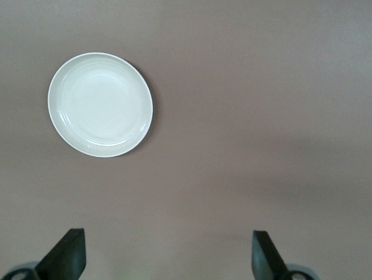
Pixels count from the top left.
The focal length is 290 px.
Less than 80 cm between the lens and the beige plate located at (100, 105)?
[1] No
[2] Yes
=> [2]
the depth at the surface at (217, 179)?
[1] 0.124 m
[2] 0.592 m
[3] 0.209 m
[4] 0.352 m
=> [2]
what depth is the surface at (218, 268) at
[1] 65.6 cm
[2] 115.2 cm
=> [1]
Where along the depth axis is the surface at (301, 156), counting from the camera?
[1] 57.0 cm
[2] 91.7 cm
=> [1]
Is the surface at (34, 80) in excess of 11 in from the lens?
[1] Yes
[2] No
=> [1]
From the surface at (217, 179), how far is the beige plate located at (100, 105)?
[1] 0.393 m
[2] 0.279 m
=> [2]
